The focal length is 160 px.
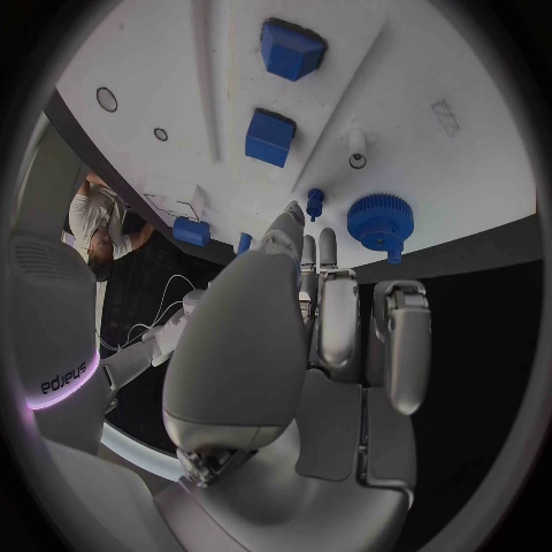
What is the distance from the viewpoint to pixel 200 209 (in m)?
0.168

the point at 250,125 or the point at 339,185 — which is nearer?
the point at 250,125

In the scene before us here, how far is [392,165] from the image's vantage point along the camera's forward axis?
70 millimetres

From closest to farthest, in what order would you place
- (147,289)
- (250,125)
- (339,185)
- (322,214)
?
(250,125)
(339,185)
(322,214)
(147,289)

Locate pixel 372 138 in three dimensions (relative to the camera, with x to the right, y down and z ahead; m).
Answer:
(0.052, -0.061, 0.062)

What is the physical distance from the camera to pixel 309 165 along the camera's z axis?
9.5 centimetres

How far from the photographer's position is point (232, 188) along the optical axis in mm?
137

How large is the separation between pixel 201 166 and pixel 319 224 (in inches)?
4.96

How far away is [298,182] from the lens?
0.112 m

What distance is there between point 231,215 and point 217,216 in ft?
0.102

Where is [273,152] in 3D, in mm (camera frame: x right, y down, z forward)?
(-2, -48, 65)

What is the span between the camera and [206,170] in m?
0.118

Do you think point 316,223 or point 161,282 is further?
point 161,282

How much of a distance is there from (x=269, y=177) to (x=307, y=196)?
37 millimetres

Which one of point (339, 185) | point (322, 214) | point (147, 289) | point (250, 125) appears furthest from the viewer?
point (147, 289)

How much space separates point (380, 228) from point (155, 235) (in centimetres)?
134.6

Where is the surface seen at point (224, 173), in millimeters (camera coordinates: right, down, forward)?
(-47, -73, 119)

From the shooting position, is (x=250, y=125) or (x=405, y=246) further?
(x=405, y=246)

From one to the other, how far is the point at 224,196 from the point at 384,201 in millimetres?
152

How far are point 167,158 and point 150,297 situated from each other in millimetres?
1211

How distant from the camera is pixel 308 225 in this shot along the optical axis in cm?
16.7

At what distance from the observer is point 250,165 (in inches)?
3.81

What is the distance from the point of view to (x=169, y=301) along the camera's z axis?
1012 millimetres
